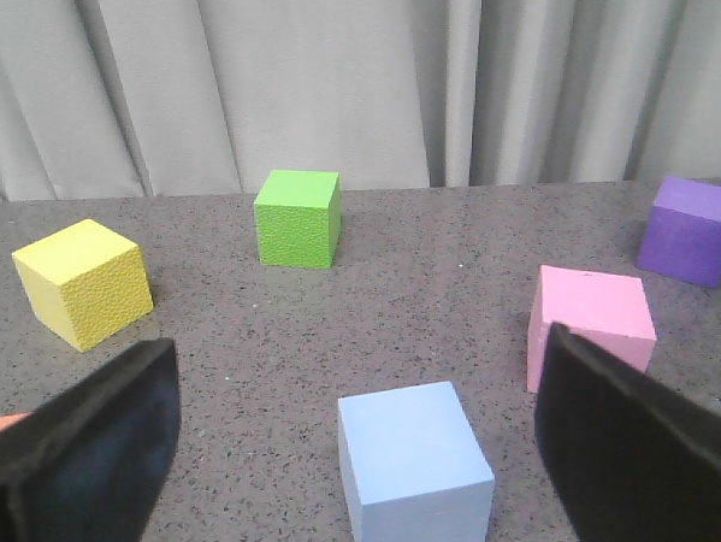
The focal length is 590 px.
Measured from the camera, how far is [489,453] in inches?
13.83

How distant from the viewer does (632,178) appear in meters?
0.673

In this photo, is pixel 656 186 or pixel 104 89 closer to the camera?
pixel 104 89

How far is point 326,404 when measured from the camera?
38.1cm

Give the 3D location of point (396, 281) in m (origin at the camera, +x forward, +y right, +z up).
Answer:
(0.484, 0.030, -0.008)

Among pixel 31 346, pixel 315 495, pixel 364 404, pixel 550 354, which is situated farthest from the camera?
pixel 31 346

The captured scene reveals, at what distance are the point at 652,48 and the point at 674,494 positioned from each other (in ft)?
1.941

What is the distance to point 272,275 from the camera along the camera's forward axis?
49.2 centimetres

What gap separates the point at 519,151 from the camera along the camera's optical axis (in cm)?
61.2

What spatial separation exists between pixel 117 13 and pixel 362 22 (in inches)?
8.14

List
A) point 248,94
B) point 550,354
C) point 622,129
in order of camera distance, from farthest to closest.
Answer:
point 622,129 > point 248,94 > point 550,354

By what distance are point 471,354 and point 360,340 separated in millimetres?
78

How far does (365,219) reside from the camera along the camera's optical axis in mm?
561

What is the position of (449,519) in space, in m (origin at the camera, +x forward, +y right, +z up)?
(0.279, 0.041, -0.113)

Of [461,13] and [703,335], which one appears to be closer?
[703,335]

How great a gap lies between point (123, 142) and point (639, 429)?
1.907 feet

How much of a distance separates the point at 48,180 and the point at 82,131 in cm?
7.4

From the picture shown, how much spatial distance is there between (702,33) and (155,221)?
0.555m

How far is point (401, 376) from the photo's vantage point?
1.313 feet

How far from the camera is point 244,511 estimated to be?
32.3 cm

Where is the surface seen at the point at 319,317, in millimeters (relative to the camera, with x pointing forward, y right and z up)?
(448, -31, -35)

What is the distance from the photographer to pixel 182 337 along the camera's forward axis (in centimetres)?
43.0

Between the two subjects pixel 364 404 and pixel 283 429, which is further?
pixel 283 429
